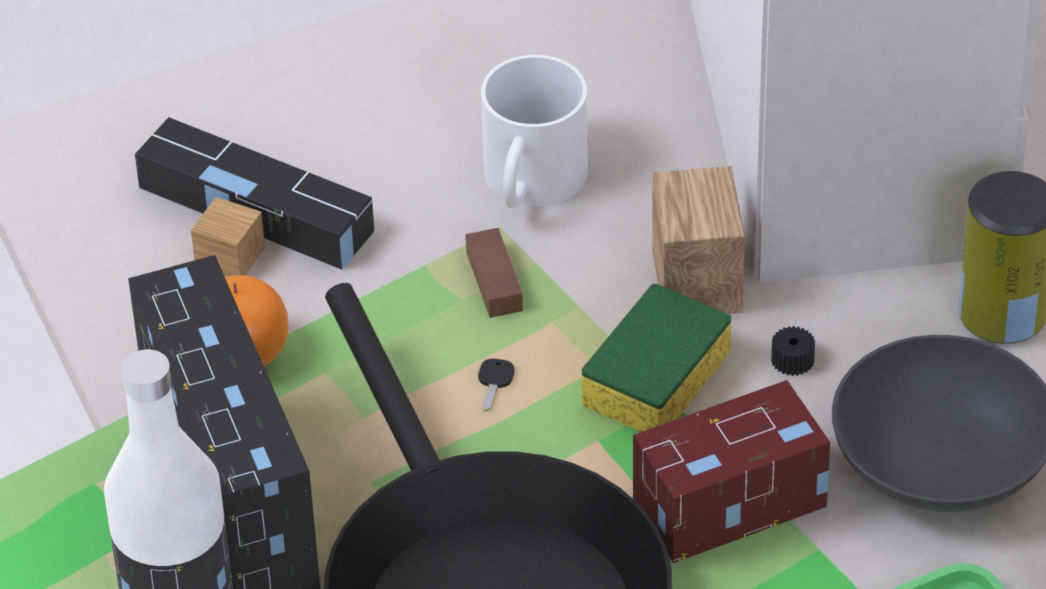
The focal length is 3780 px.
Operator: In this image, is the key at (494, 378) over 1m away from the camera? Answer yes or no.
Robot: yes
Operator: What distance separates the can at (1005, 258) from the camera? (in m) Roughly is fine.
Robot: Roughly 2.7m from the viewpoint.
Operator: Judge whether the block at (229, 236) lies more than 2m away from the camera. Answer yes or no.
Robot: yes
